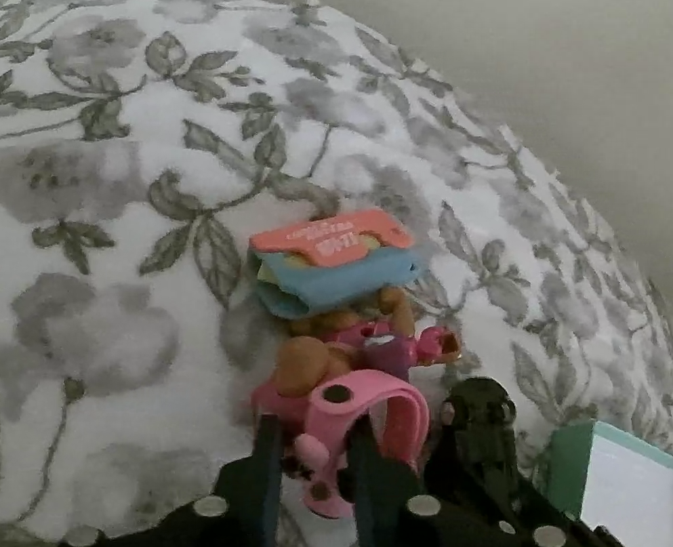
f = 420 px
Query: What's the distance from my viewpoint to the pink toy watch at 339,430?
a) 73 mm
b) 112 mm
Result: b
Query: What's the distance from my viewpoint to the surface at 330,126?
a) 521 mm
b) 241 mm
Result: b
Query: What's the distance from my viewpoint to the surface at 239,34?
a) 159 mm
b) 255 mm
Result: b
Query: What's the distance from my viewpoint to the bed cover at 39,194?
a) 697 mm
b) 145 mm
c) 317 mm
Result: b
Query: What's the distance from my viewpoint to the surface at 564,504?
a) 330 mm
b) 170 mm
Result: b
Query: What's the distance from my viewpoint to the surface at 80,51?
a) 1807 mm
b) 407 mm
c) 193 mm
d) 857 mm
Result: c
